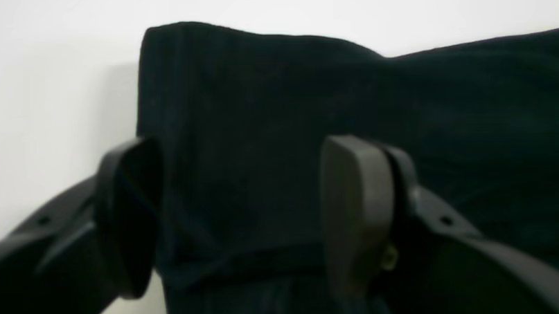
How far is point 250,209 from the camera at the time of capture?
6.17 inches

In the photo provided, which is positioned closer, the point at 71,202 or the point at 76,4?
the point at 71,202

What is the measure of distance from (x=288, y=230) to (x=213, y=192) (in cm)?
3.5

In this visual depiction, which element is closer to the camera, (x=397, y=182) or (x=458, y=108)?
(x=397, y=182)

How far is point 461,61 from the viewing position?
0.622 ft

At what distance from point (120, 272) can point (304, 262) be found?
0.282ft

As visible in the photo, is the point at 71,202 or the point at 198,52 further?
the point at 198,52

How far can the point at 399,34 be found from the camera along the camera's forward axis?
19.0 cm

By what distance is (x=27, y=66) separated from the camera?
19.2 cm

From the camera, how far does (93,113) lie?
7.27 inches

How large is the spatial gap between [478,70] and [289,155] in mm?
102

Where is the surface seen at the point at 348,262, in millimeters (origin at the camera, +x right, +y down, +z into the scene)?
(16, 25, 88)

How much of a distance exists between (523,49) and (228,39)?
0.457ft

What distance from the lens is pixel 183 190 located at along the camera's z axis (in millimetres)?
153

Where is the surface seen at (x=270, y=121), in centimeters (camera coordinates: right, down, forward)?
(-0.4, -1.5, 16.7)

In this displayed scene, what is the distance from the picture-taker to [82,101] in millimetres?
186

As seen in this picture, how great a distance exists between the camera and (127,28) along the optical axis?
0.193 m

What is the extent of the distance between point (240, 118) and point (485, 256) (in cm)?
11.7

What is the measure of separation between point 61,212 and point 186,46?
4.16 inches

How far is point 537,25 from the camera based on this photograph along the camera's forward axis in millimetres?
191

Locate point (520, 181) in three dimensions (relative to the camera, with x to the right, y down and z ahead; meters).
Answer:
(0.111, 0.012, 0.181)
